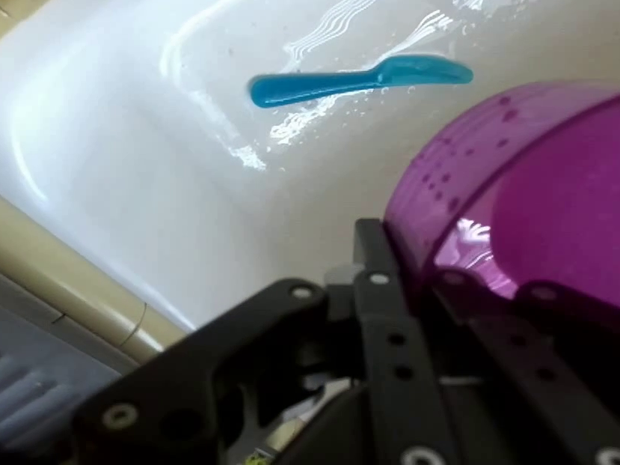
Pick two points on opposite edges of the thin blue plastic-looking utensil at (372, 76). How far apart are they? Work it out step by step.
Actual span ≈ 16.7 cm
Edges: (250, 92), (463, 65)
Span in pixels = √((463 - 250)² + (92 - 65)²) = 215 px
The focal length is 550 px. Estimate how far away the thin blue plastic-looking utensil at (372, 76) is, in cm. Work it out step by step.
Distance = focal length · actual span / span in pixels = 550 · 16.7 / 215 = 42.7 cm
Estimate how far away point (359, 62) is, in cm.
40.8
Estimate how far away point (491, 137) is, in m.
0.134
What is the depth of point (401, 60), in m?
0.412
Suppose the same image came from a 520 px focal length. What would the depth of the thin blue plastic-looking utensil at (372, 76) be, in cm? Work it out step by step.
Distance = focal length · actual span / span in pixels = 520 · 16.7 / 215 = 40.4 cm
